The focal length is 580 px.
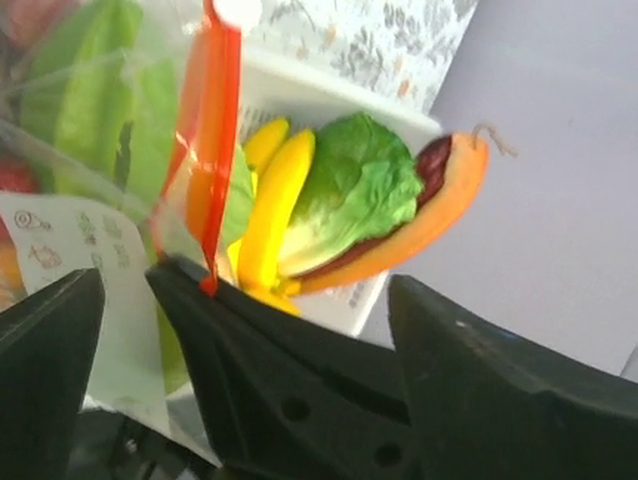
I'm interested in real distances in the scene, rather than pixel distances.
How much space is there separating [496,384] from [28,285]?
0.626 ft

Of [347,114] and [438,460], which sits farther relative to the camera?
[347,114]

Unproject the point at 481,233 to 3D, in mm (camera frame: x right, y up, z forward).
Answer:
(208, 9, 781)

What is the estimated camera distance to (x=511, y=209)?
76.3 cm

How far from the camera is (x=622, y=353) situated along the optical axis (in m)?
0.695

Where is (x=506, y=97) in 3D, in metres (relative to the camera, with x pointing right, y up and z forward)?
(0.240, 0.184, 0.771)

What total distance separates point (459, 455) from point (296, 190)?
404mm

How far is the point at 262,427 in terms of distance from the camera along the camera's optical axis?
20.1 cm

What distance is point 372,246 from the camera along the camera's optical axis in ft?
1.951

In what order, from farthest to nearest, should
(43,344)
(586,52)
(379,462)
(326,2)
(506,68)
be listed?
(506,68), (586,52), (326,2), (379,462), (43,344)

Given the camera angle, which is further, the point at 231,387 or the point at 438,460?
the point at 231,387

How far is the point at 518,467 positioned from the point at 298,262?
18.29 inches

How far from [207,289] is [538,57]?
677mm

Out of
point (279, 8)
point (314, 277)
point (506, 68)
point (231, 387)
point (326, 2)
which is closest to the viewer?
point (231, 387)

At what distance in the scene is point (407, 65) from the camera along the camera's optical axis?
2.253 feet

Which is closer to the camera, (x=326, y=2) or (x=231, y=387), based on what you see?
(x=231, y=387)

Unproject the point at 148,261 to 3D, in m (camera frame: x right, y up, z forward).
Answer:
(-0.064, -0.008, 0.212)

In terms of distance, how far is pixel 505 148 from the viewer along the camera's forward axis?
2.473 ft

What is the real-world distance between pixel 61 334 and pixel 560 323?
0.706m

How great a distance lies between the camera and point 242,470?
0.688 feet

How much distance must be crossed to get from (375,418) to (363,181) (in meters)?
0.331

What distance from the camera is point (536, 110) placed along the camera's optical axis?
2.467 feet

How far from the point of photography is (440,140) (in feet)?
1.888
